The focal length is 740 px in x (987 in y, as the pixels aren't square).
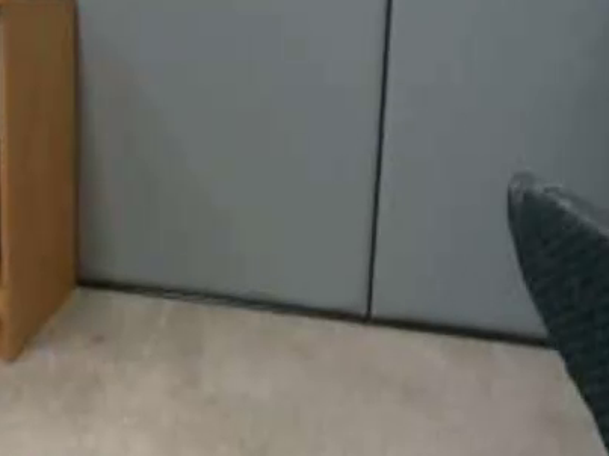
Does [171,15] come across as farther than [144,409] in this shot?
Yes

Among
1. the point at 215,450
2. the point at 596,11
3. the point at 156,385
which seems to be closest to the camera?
the point at 215,450

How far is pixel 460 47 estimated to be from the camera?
4.118ft

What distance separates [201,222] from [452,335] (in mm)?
460

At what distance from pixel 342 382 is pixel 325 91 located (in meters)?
0.373

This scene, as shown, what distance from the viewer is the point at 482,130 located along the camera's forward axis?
1280 millimetres

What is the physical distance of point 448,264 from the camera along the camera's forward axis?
4.361 ft

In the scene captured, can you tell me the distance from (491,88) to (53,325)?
2.556ft

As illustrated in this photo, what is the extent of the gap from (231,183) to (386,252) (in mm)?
281

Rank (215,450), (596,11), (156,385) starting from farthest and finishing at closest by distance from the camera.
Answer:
(596,11), (156,385), (215,450)

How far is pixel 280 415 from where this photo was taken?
104.0 centimetres

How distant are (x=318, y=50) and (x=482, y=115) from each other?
0.276 metres

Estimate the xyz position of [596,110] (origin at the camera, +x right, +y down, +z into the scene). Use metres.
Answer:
(0.447, -0.138, 1.261)

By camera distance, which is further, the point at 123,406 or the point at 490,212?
the point at 490,212

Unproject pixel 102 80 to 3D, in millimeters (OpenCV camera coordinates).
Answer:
(-361, -197, 1287)

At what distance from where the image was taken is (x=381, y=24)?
125.3 centimetres

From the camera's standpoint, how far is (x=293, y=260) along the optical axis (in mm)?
1344

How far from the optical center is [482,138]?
1.282 metres

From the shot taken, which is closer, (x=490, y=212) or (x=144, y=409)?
(x=144, y=409)

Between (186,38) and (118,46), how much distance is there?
0.122 meters

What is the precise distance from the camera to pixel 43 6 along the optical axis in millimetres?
1110

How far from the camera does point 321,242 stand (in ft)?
4.374

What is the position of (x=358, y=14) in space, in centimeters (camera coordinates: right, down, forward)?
(8.4, -26.2, 125.1)
